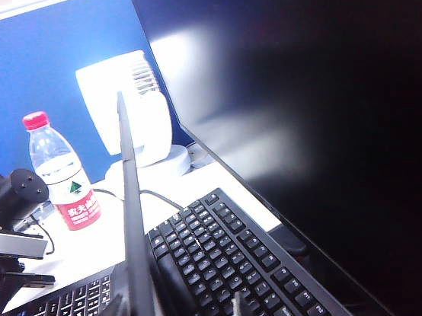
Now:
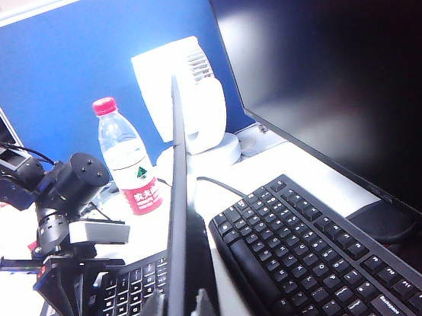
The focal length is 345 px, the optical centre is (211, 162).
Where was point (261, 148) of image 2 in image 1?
[209, 160]
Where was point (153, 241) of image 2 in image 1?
[88, 259]
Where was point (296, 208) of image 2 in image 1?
[224, 221]
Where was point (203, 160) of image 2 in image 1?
[151, 172]
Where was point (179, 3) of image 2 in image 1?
[125, 18]
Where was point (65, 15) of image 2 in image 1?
[7, 26]
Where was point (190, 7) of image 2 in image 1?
[136, 23]
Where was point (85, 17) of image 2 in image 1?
[29, 29]
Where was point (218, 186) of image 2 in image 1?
[159, 199]
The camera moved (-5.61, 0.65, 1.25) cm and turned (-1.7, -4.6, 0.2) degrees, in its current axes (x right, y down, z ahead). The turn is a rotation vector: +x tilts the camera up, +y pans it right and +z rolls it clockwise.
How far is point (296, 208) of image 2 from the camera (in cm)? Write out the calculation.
Match in image 1: (224, 221)
Lens distortion: small
Without the rotation = (224, 221) rotated by (1.7, 4.6, -0.2) degrees = (252, 211)
Shift in x = 252 - 296 = -44 px
Pixels from centre = 252 - 211 = 41 px
Depth = (focal length * move right - pixels from centre * move ahead) / shift = (345 * (-5.61) - 41 * 1.25) / (-44) = (-1935.45 - 51.25) / (-44) = -1986.7 / (-44) = 45.2 cm
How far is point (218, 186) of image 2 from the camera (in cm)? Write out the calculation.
Match in image 1: (159, 199)
Lens distortion: small
Without the rotation = (159, 199) rotated by (1.7, 4.6, -0.2) degrees = (187, 189)
Shift in x = 187 - 218 = -31 px
Pixels from centre = 187 - 211 = -24 px
Depth = (focal length * move right - pixels from centre * move ahead) / shift = (345 * (-5.61) - (-24) * 1.25) / (-31) = (-1935.45 - (-30)) / (-31) = -1905.45 / (-31) = 61.5 cm
